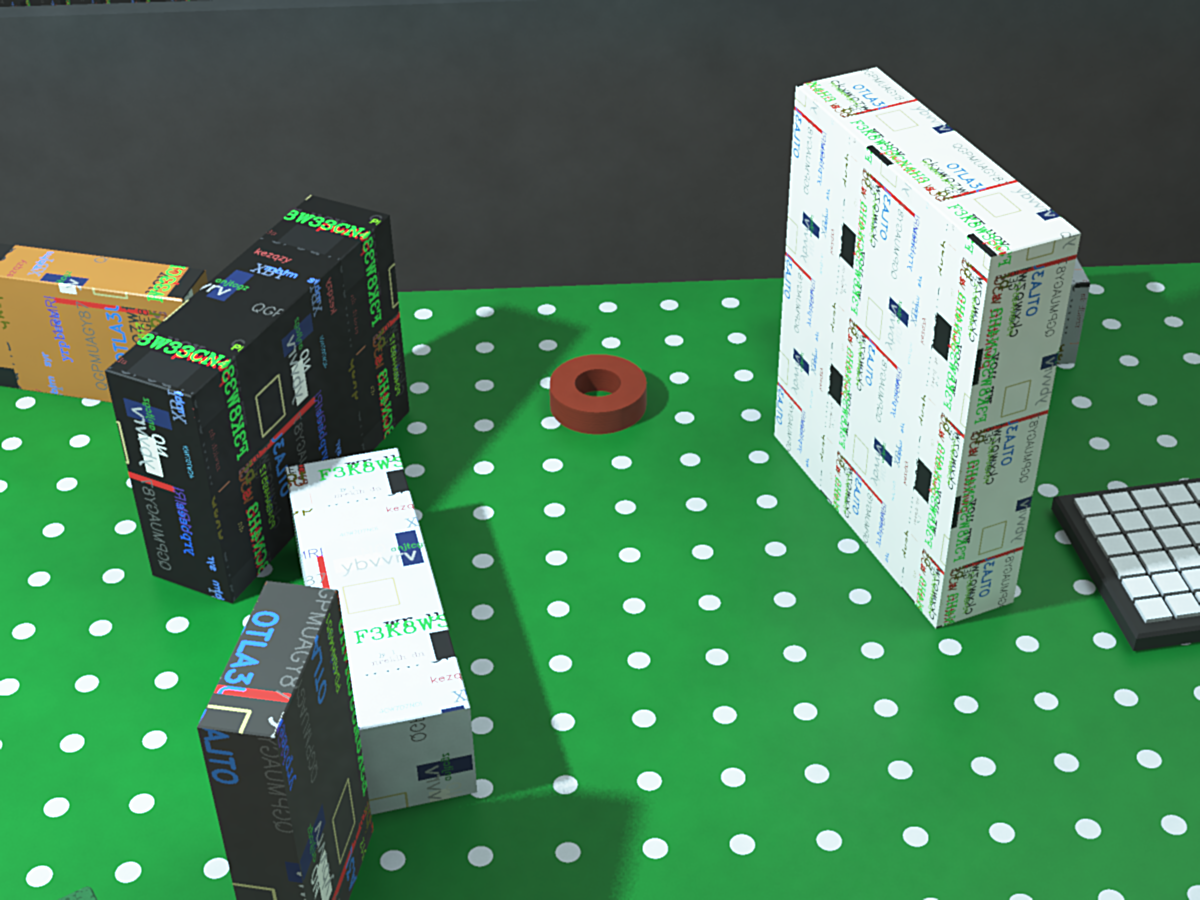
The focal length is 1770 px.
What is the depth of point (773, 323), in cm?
130.7
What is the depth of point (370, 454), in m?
1.08
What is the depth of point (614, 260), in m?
1.61
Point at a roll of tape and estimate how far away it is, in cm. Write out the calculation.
Pixel: (602, 408)
Endpoints: (550, 394), (645, 394)
Apparent size = 645 − 550 = 95 px
True size ≈ 6.5 cm
Depth = focal length × true size / apparent size = 1770 × 6.5 / 95 = 121.1 cm
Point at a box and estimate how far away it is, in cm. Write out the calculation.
Pixel: (260, 392)
Endpoints: (139, 518), (392, 244)
Apparent size = √((392 − 139)² + (518 − 244)²) = 373 px
True size ≈ 23.7 cm
Depth = focal length × true size / apparent size = 1770 × 23.7 / 373 = 112.5 cm
